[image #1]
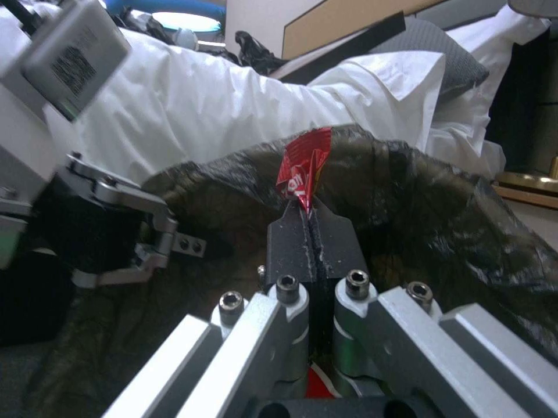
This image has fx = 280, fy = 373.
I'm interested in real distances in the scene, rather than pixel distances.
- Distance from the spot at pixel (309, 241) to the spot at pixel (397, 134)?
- approx. 484mm
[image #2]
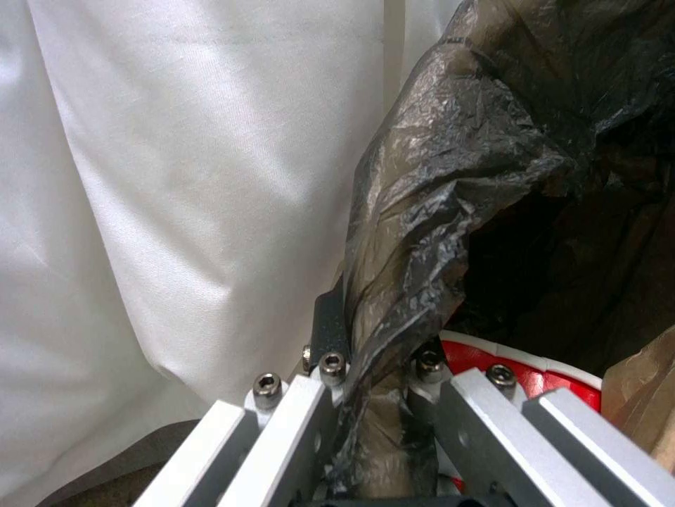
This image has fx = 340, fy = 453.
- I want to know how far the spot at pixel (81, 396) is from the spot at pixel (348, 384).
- approx. 215mm
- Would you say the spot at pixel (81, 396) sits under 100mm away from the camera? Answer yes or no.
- no
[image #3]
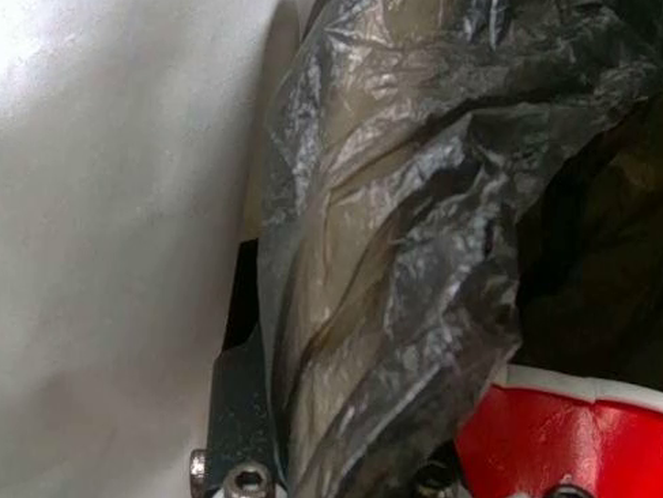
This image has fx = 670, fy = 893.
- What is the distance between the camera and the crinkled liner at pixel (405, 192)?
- approx. 97mm
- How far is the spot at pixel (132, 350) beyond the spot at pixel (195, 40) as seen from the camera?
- approx. 26mm
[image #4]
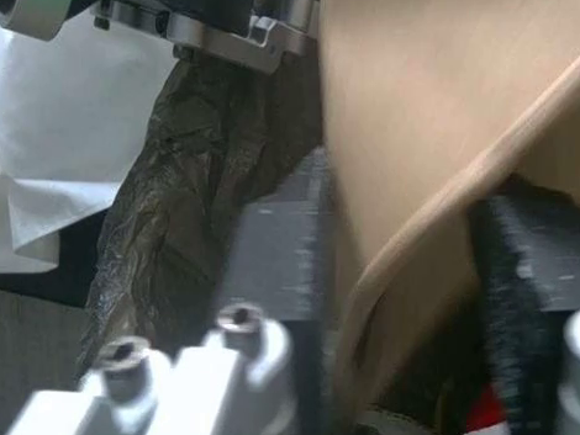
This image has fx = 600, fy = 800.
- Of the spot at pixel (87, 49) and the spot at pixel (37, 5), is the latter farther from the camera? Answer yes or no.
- no
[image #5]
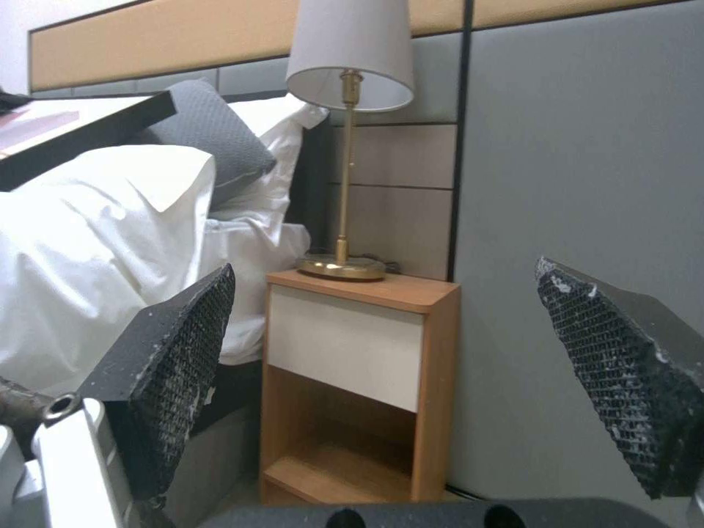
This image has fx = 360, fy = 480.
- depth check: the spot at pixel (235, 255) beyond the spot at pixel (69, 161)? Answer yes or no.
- yes
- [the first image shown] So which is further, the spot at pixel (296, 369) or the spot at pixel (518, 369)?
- the spot at pixel (296, 369)
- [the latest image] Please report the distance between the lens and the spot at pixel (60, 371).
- approx. 456mm
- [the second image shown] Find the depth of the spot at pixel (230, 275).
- approx. 148mm
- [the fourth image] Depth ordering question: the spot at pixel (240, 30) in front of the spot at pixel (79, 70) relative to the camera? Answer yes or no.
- yes
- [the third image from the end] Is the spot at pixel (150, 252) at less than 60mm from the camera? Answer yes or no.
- no
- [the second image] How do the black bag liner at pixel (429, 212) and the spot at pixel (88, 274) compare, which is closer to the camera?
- the black bag liner at pixel (429, 212)
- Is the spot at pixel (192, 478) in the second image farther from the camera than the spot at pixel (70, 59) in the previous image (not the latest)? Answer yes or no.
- no
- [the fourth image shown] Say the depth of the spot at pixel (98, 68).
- approx. 397mm
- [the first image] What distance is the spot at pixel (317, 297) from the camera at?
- approx. 103mm
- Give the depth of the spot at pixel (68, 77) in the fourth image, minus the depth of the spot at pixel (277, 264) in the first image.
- 294mm
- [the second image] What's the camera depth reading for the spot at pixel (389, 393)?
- approx. 97mm
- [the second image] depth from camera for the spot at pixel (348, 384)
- approx. 97mm
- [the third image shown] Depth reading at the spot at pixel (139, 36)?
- approx. 104mm
